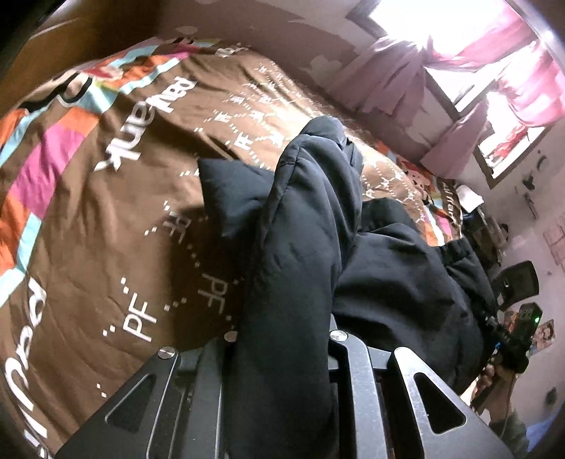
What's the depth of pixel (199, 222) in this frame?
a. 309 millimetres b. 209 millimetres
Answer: b
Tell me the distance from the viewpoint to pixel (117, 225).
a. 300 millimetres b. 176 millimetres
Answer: b
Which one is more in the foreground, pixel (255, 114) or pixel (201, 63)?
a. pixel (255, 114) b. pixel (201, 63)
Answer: a
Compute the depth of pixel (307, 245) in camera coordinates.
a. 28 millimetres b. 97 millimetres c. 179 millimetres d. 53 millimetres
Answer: b
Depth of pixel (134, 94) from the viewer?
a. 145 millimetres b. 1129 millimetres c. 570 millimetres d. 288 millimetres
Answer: d
